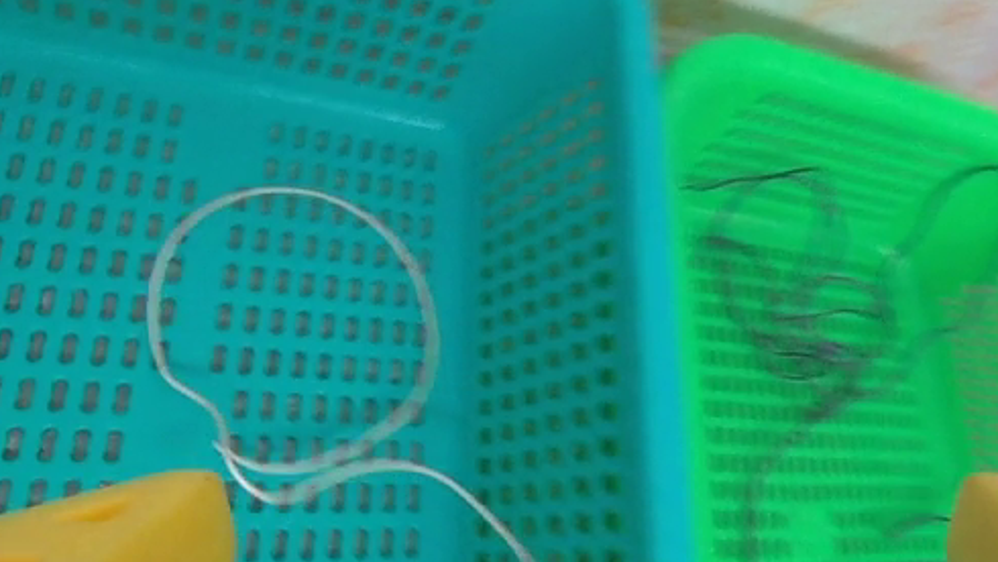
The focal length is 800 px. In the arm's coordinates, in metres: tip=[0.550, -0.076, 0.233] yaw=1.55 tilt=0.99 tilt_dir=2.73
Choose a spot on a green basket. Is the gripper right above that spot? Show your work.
Green basket: at (907, 304)
Spot straight below the gripper: (281, 556)
Error right in the picture ≈ 0.309 m
Error up in the picture ≈ 0.128 m
Picture right, in the arm's axes = (cos(yaw), sin(yaw)) = (cos(1.55), sin(1.55)) = (0.021, 1.000)
Picture up, in the arm's axes = (-sin(yaw), cos(yaw)) = (-1.000, 0.021)
Move = error right × picture right + error up × picture up = 0.309 × (0.021, 1.000) + 0.128 × (-1.000, 0.021) = (-0.122, 0.312) m
New position = tip + move = (0.550, -0.076) + (-0.122, 0.312) = (0.428, 0.236) m
Length of the move = √((-0.122)² + 0.312²) = 0.335 m
Lined up (within 0.02 m)? 0.335 ≥ 0.02, so no
